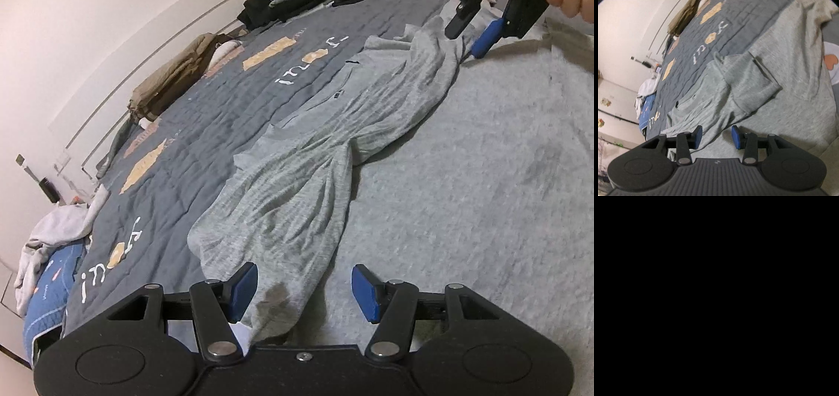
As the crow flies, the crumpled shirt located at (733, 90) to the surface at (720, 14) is 18.6 inches.
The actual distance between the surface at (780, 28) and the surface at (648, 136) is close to 34.4 inches.
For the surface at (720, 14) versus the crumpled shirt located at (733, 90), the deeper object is the surface at (720, 14).
